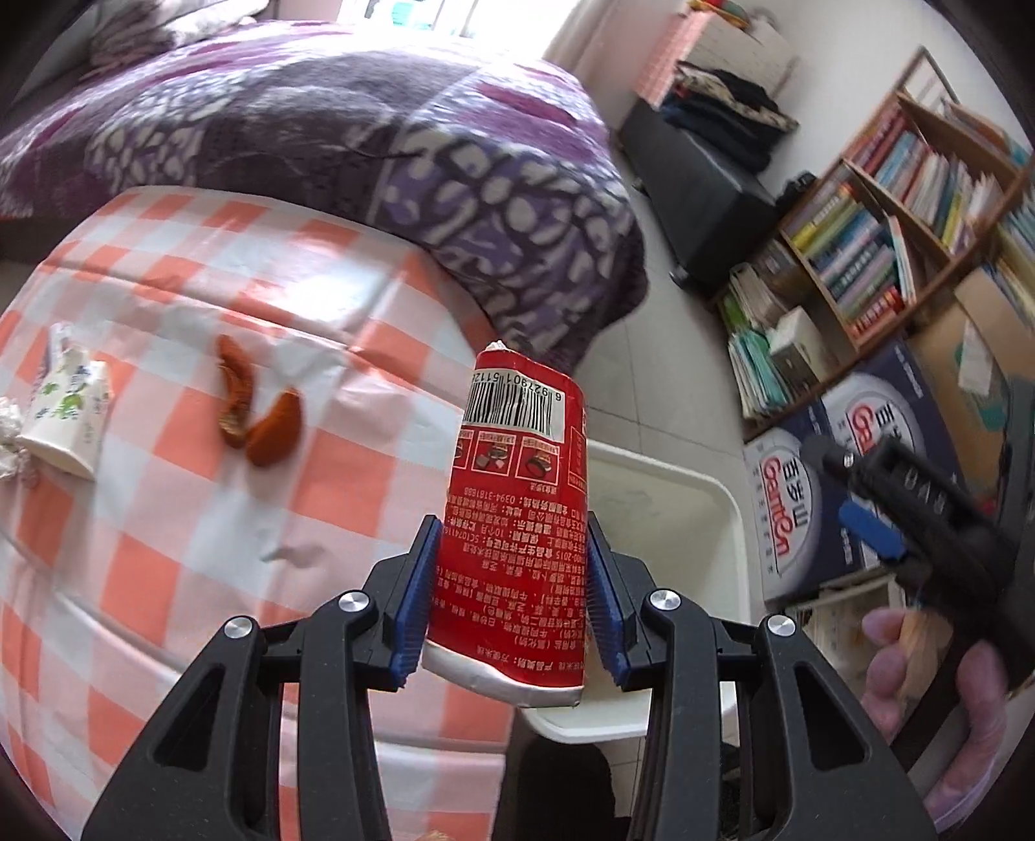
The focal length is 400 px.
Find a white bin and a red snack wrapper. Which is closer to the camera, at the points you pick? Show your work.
White bin: pixel (673, 518), depth ≈ 38.8 cm
Red snack wrapper: pixel (508, 605), depth ≈ 9.2 cm
Depths: 9.2 < 38.8
Closer: red snack wrapper
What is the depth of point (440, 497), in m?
0.25
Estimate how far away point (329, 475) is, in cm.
22.4
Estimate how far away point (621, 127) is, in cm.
170.7
